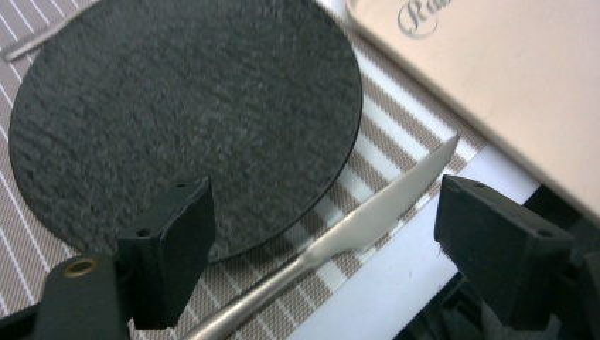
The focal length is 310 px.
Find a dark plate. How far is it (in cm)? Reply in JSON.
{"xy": [177, 89], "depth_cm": 20.2}
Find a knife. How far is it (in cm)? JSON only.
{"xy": [371, 220], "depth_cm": 17.6}
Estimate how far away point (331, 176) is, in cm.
16.6
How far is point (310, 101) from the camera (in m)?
0.19
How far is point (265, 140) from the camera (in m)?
0.19
